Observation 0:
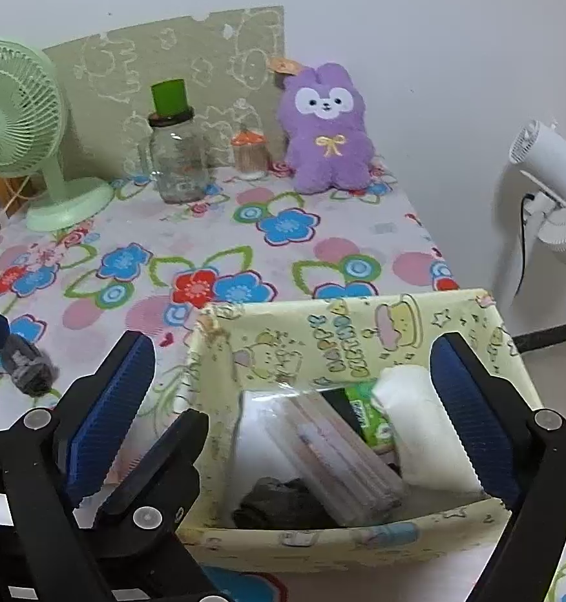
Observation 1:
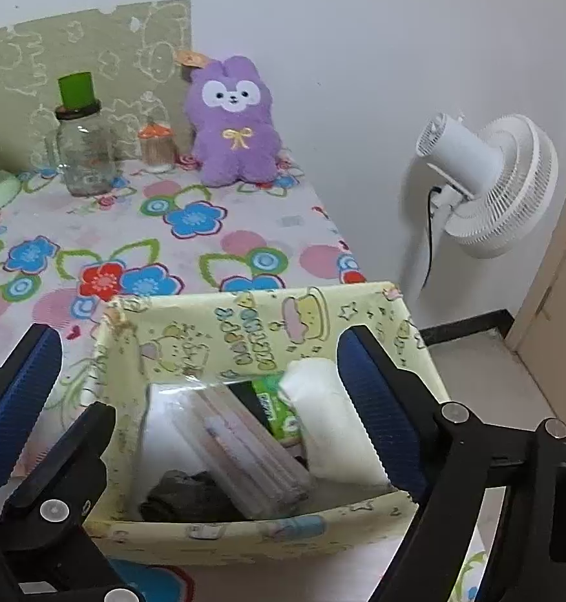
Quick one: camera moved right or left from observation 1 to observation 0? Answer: left
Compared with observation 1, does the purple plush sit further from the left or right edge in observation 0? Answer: left
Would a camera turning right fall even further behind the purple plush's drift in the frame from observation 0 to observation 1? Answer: yes
